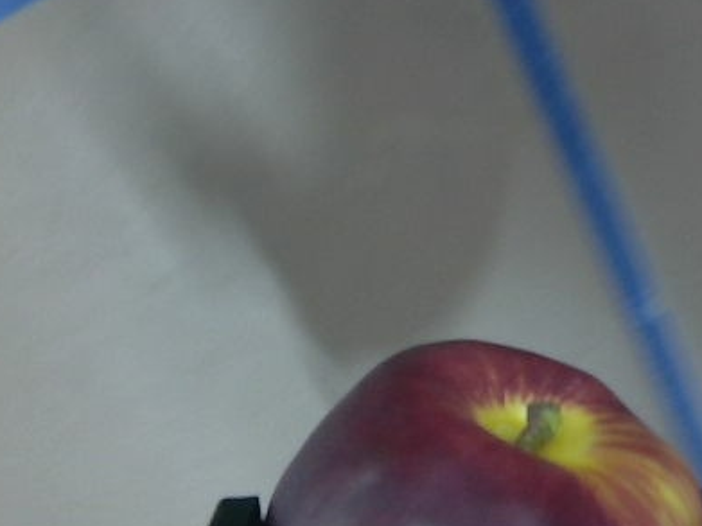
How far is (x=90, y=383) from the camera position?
0.25 m

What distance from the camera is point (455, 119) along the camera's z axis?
8.81 inches

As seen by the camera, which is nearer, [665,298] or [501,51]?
[501,51]

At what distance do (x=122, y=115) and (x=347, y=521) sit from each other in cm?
13.2

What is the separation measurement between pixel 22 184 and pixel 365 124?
9.2 centimetres

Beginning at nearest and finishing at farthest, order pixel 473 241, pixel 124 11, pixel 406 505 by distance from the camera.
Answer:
pixel 406 505 → pixel 124 11 → pixel 473 241

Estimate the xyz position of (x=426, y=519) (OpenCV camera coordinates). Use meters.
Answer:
(0.012, 0.039, 0.131)

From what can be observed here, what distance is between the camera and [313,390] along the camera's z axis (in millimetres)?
255

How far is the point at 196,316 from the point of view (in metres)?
0.24

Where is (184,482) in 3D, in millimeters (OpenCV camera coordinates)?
(-51, 67, 265)

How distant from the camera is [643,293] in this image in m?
0.24

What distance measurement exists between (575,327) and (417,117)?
80 millimetres

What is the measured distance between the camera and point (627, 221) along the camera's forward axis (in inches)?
9.24

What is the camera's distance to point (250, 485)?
26.6 centimetres

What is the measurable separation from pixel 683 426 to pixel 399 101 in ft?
0.45

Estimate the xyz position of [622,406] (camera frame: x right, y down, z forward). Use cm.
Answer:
(5.2, 2.7, 15.8)

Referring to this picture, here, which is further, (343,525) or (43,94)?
(43,94)

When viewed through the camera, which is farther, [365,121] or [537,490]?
[365,121]

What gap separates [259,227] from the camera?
0.24 meters

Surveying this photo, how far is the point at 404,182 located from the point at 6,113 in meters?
0.10

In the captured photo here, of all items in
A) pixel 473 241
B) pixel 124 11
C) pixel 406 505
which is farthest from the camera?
pixel 473 241

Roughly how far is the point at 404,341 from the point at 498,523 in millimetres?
122

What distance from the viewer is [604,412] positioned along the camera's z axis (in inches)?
6.02
